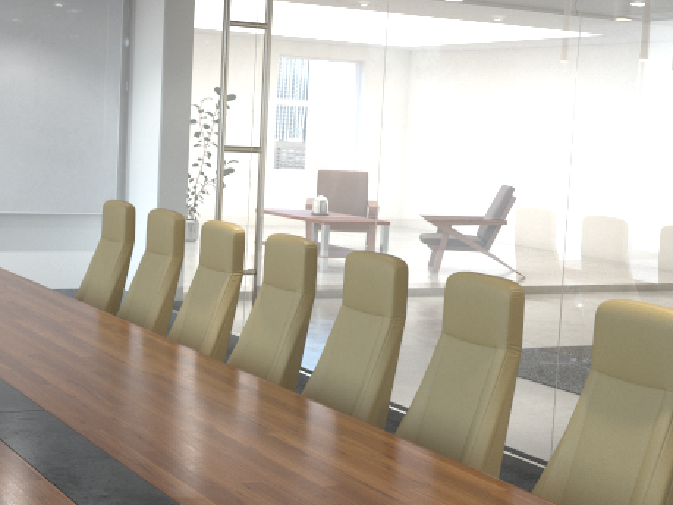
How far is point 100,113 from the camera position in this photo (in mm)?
12903

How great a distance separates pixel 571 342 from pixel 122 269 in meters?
2.89

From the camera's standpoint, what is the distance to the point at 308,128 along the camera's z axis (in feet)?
32.2

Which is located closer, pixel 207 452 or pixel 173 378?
pixel 207 452

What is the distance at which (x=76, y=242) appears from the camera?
13136 millimetres

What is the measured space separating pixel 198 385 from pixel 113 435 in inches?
35.9

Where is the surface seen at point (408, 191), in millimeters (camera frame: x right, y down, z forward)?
(476, -404, 8641)

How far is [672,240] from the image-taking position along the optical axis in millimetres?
6557

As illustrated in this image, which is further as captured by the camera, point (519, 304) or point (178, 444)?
point (519, 304)

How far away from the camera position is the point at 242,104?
10809 millimetres

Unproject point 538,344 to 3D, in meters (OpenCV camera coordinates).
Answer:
(1.16, 0.52, 7.47)

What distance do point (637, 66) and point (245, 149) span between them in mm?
4620

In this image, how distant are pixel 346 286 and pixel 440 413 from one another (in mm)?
980

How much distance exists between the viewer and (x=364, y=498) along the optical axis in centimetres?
370

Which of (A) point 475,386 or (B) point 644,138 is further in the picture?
(B) point 644,138

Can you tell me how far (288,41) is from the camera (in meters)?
10.1

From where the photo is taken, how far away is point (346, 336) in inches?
227

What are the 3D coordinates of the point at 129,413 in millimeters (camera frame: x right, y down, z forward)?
(-735, 570, 4606)

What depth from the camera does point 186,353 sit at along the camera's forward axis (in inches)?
231

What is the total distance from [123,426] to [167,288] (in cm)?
321

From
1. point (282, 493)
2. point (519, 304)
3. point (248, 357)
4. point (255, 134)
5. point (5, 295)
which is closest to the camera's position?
point (282, 493)

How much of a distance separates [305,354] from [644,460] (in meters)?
5.80

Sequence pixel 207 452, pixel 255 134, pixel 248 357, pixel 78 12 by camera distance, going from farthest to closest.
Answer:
pixel 78 12, pixel 255 134, pixel 248 357, pixel 207 452
